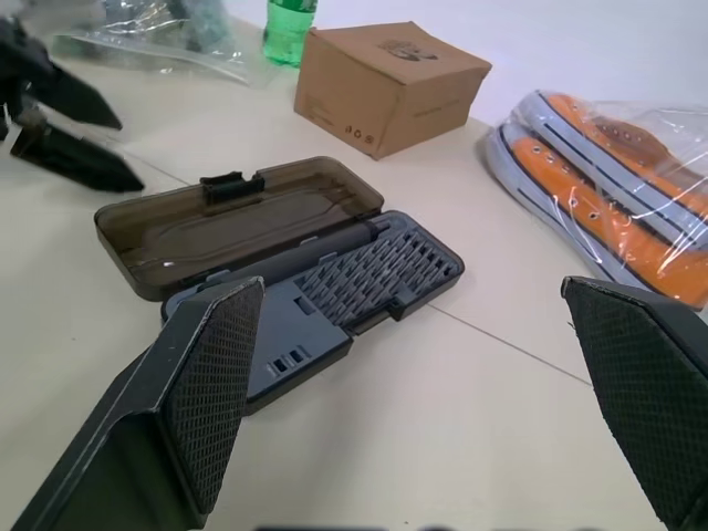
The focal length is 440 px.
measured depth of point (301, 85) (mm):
461
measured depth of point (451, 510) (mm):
205
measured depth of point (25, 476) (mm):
172
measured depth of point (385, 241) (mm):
315
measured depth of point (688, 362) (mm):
63
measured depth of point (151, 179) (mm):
341
